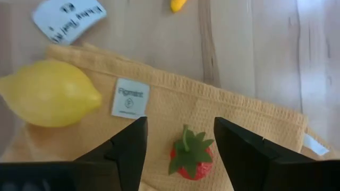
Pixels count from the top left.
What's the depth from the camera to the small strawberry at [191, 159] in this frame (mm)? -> The depth is 134 mm.
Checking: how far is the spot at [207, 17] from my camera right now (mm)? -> Looks like 161 mm.
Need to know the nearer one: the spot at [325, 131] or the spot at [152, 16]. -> The spot at [152, 16] sits closer.
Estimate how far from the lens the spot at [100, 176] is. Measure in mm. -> Maybe 44 mm.
